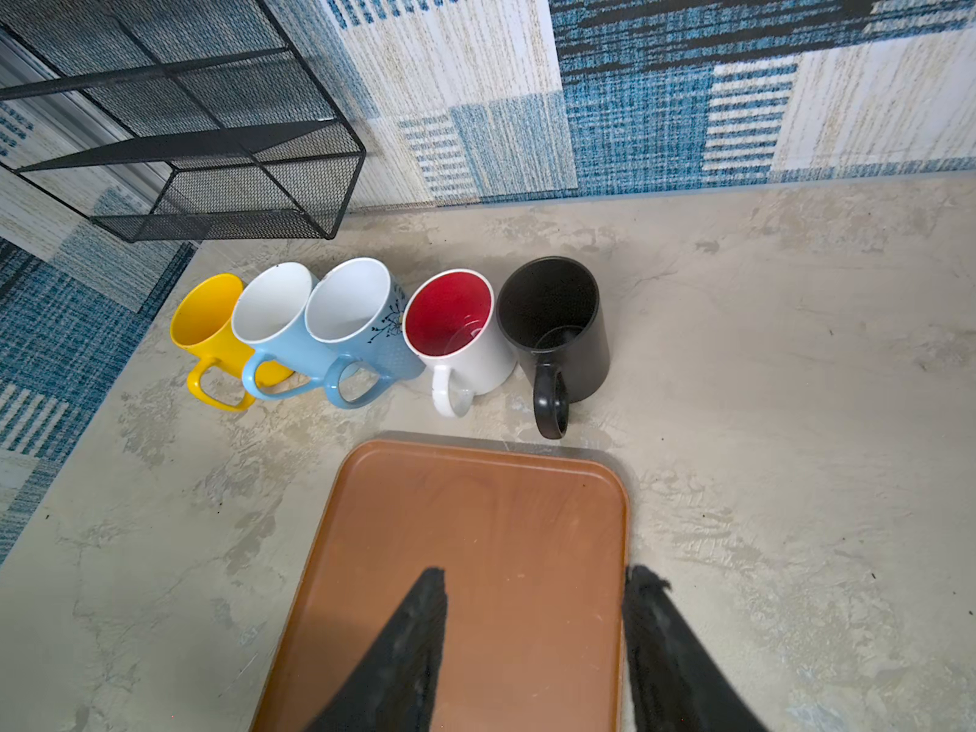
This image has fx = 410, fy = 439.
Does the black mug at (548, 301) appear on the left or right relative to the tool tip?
right
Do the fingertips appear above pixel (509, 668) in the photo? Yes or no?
yes
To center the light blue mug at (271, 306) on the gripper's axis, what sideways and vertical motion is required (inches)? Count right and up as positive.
[-10.1, -2.0]
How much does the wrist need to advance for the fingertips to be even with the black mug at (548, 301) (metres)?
0.286
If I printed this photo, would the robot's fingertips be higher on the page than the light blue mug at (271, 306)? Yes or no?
no
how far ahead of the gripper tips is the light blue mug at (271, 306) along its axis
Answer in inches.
12.9
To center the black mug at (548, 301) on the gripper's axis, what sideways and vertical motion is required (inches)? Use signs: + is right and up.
[0.6, -1.3]
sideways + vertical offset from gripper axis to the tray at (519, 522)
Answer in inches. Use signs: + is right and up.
[-0.4, -6.8]
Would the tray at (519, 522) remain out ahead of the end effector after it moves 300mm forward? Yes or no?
no
